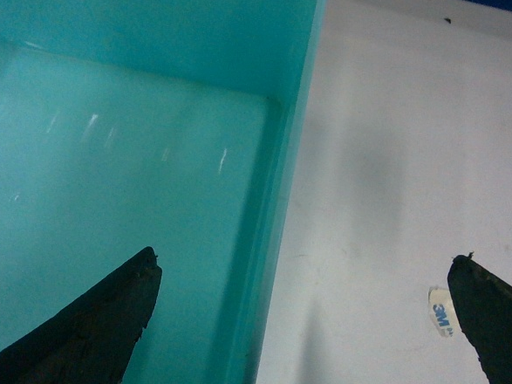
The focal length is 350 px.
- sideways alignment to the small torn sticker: 4 inches right
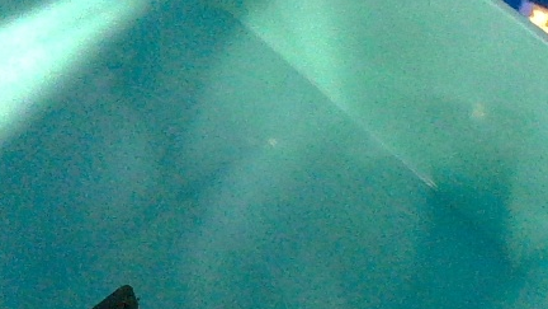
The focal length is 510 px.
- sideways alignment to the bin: 2 inches left
